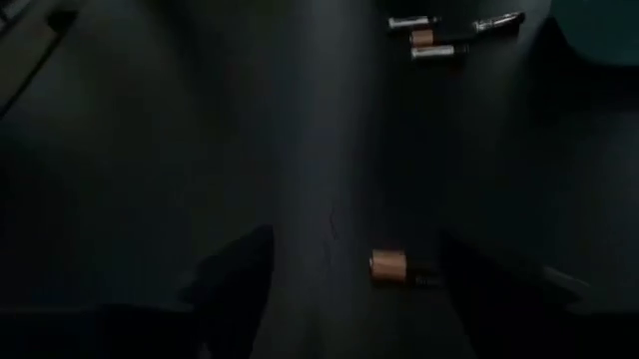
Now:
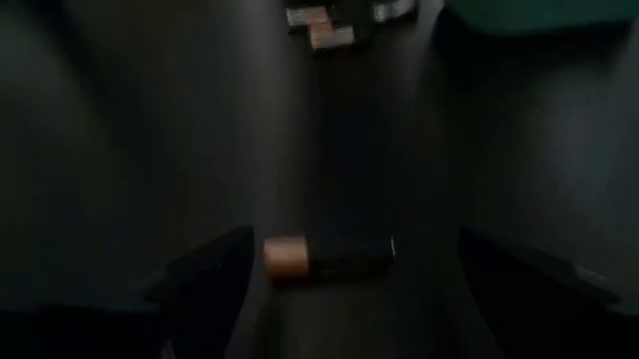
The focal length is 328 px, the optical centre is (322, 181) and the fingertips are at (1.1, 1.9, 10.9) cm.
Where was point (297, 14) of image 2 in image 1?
[400, 21]
